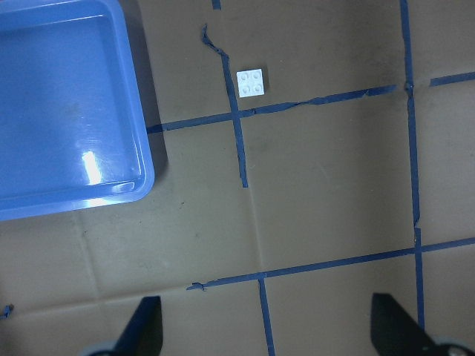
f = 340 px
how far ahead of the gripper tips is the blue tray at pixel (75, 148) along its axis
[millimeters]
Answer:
317 millimeters.
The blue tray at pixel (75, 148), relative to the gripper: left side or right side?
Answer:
Left.
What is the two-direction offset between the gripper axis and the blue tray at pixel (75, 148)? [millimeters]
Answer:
Left 237 millimeters, up 69 millimeters.
